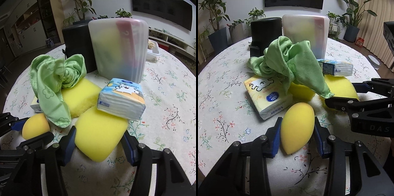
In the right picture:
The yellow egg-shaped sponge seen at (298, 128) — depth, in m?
0.090 metres from the camera.

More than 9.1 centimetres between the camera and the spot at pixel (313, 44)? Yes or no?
Yes

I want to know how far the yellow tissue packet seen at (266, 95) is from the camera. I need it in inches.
I'd estimate 4.8 inches.

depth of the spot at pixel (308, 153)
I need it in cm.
It's about 10.2 centimetres away.

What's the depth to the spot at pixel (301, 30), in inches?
Roughly 6.1 inches from the viewpoint.

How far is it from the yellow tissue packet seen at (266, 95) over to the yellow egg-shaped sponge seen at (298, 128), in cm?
The distance is about 6.3 centimetres.

